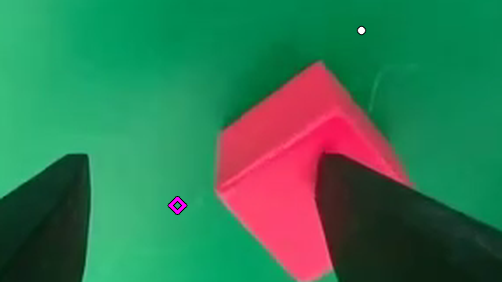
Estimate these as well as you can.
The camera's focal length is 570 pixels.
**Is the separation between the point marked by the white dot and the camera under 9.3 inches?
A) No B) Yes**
B

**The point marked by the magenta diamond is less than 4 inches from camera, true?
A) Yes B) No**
B

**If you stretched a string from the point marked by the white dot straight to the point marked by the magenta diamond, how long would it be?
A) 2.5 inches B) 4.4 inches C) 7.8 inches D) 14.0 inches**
A

